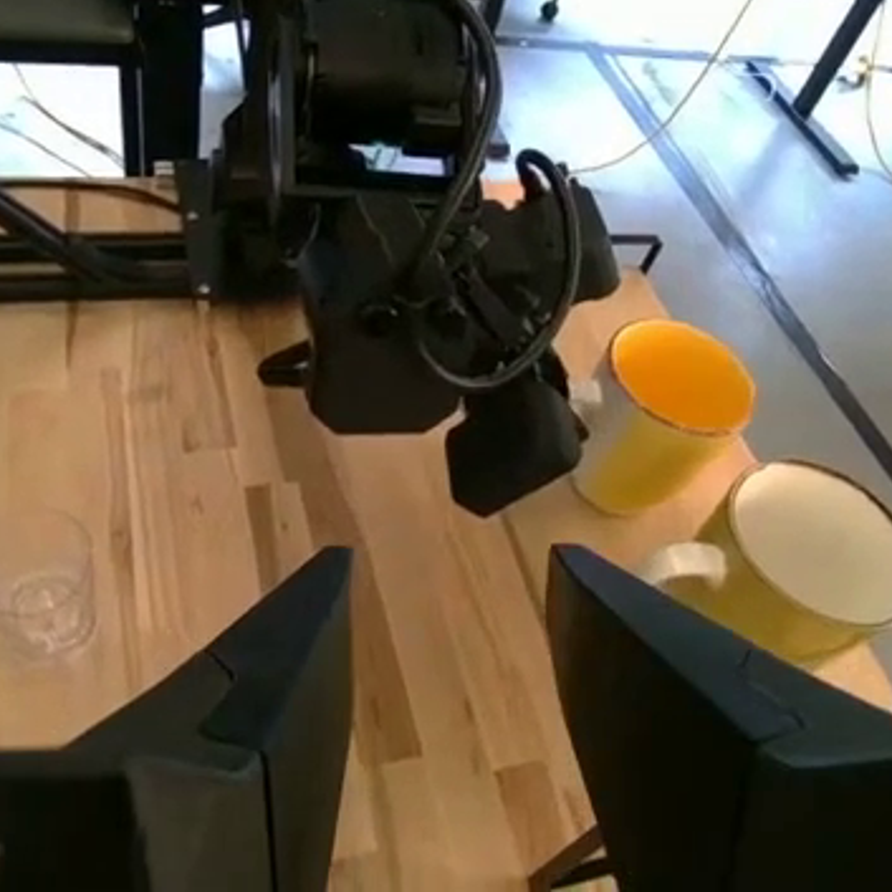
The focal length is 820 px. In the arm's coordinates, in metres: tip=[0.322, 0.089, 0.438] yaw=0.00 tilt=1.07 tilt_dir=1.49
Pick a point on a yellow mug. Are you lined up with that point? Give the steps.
Yellow mug: at (799, 564)
Spot straight below the gripper: below the picture
Error right in the picture ≈ 0.210 m
Error up in the picture ≈ 0.141 m
Picture right, in the arm's axes = (cos(yaw), sin(yaw)) = (cos(0.00), sin(0.00)) = (1.000, 0.000)
Picture up, in the arm's axes = (-sin(yaw), cos(yaw)) = (0.000, 1.000)
Move = error right × picture right + error up × picture up = 0.210 × (1.000, 0.000) + 0.141 × (0.000, 1.000) = (0.210, 0.141) m
Goal = tip + move = (0.322, 0.089) + (0.210, 0.141) = (0.532, 0.230) m
Distance to move = √(0.210² + 0.141²) = 0.253 m
Lined up (within 0.02 m)? 0.253 ≥ 0.02, so no
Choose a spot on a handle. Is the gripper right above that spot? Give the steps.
Handle: at (691, 559)
Spot straight below the gripper: below the picture
Error right in the picture ≈ 0.163 m
Error up in the picture ≈ 0.145 m
Picture right, in the arm's axes = (cos(yaw), sin(yaw)) = (cos(0.00), sin(0.00)) = (1.000, 0.000)
Picture up, in the arm's axes = (-sin(yaw), cos(yaw)) = (0.000, 1.000)
Move = error right × picture right + error up × picture up = 0.163 × (1.000, 0.000) + 0.145 × (0.000, 1.000) = (0.163, 0.145) m
Goal = tip + move = (0.322, 0.089) + (0.163, 0.145) = (0.485, 0.234) m
Distance to move = √(0.163² + 0.145²) = 0.218 m
Lined up (within 0.02 m)? 0.218 ≥ 0.02, so no
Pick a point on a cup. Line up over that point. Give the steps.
Cup: at (668, 400)
Spot straight below the gripper: below the picture
Error right in the picture ≈ 0.182 m
Error up in the picture ≈ 0.257 m
Picture right, in the arm's axes = (cos(yaw), sin(yaw)) = (cos(0.00), sin(0.00)) = (1.000, 0.000)
Picture up, in the arm's axes = (-sin(yaw), cos(yaw)) = (0.000, 1.000)
Move = error right × picture right + error up × picture up = 0.182 × (1.000, 0.000) + 0.257 × (0.000, 1.000) = (0.182, 0.257) m
Goal = tip + move = (0.322, 0.089) + (0.182, 0.257) = (0.504, 0.346) m
Distance to move = √(0.182² + 0.257²) = 0.315 m
Lined up to begin with (within 0.02 m)? 0.315 ≥ 0.02, so no
